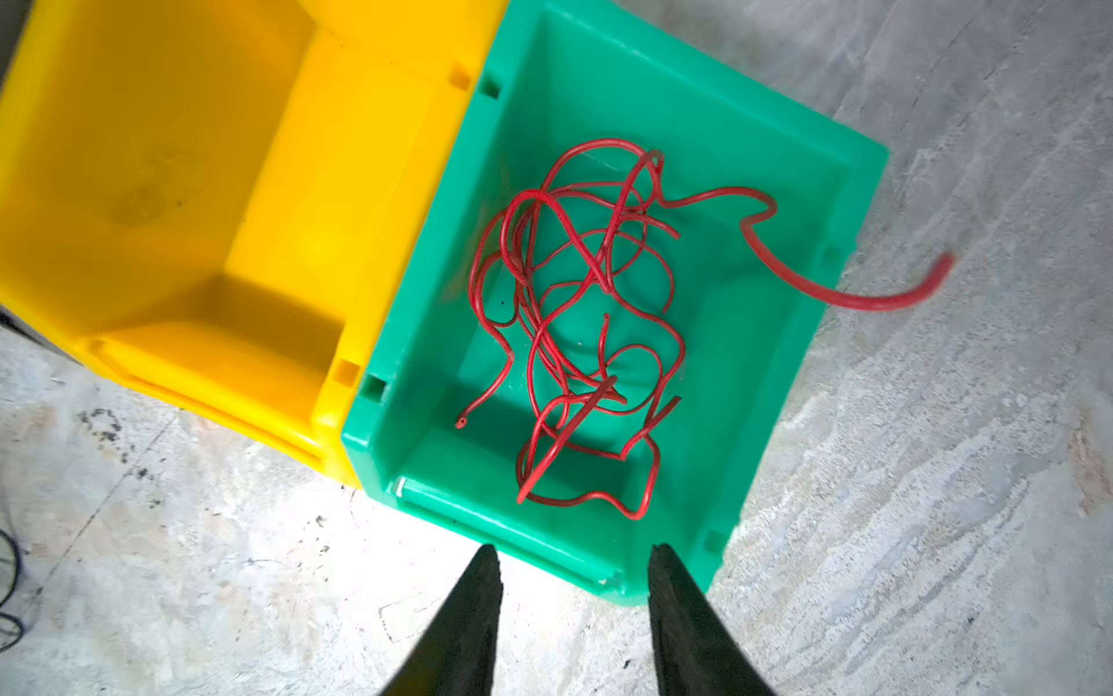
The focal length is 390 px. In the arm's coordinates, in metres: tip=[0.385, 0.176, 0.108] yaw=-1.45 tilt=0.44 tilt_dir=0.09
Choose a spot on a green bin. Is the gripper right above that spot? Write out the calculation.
Green bin: at (782, 361)
Spot straight below the gripper: (565, 446)
Error right in the picture: about 0.066 m
Error up in the picture: about 0.044 m
Picture right, in the arm's axes = (cos(yaw), sin(yaw)) = (cos(-1.45), sin(-1.45)) = (0.121, -0.993)
Picture up, in the arm's axes = (-sin(yaw), cos(yaw)) = (0.993, 0.121)
Move = error right * picture right + error up * picture up = 0.066 * (0.121, -0.993) + 0.044 * (0.993, 0.121) = (0.052, -0.060) m
Goal = tip + move = (0.385, 0.176) + (0.052, -0.060) = (0.437, 0.116) m
Length of the move = sqrt(0.052^2 + (-0.060)^2) = 0.079 m
Lined up (within 0.02 m)? 0.079 >= 0.02, so no
